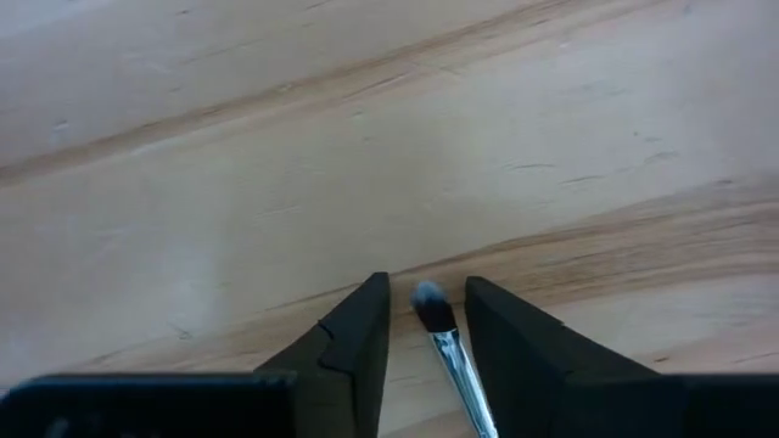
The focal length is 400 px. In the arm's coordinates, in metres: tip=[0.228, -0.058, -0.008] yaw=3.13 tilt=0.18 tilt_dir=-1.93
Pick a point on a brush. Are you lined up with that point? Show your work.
Brush: at (429, 298)
Spot straight below the gripper: (429, 291)
Error right in the image ~ -0.001 m
Error up in the image ~ 0.000 m
Image right, in the arm's axes = (cos(yaw), sin(yaw)) = (cos(3.13), sin(3.13)) = (-1.000, 0.012)
Image up, in the arm's axes = (-sin(yaw), cos(yaw)) = (-0.012, -1.000)
Move = error right * image right + error up * image up = -0.001 * (-1.000, 0.012) + 0.000 * (-0.012, -1.000) = (0.001, 0.000) m
New position = tip + move = (0.228, -0.058) + (0.001, 0.000) = (0.229, -0.058) m
Length of the move = sqrt(0.001**2 + 0.000**2) = 0.001 m
Lined up (within 0.02 m)? 0.001 < 0.02, so yes
